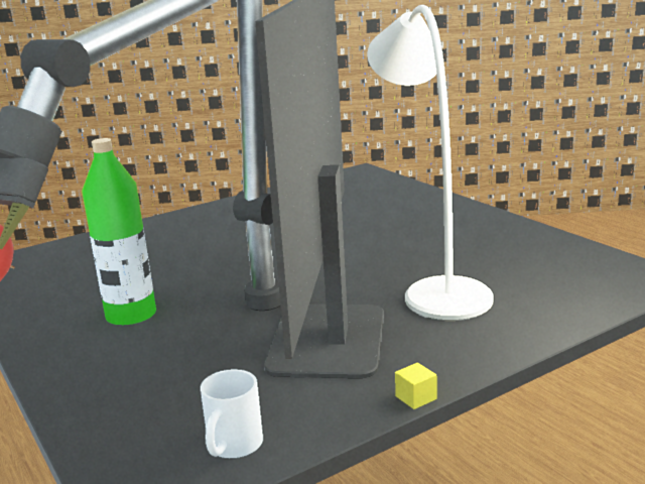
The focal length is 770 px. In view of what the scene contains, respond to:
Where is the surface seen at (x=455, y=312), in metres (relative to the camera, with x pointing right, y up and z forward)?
(0.214, -0.113, 1.240)

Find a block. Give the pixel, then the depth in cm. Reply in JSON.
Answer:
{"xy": [415, 385], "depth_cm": 101.3}

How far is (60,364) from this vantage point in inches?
46.90

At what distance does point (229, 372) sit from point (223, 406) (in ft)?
0.220

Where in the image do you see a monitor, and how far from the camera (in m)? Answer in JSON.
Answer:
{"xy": [309, 198], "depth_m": 1.018}

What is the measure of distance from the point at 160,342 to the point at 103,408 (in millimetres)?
189

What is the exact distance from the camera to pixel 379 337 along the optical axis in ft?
3.911

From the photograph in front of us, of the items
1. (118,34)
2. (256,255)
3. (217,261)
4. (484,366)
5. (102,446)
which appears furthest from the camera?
(217,261)

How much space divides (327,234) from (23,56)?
470 mm

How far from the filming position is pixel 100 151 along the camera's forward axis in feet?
4.000

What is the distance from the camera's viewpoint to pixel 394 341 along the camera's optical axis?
119.8cm

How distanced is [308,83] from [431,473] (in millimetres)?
1598

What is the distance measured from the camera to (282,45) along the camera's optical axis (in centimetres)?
83.5

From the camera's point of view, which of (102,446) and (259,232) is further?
(259,232)

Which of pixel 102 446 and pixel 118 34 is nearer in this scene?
pixel 118 34

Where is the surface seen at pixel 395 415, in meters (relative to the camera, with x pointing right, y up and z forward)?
(0.097, -0.230, 1.015)

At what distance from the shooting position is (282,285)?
843 millimetres

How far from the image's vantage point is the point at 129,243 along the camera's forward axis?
1.258m

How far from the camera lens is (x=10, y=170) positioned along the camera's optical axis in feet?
2.678

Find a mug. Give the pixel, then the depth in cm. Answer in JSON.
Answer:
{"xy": [231, 414], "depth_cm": 92.9}

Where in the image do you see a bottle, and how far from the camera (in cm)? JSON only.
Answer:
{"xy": [118, 238], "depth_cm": 124.6}
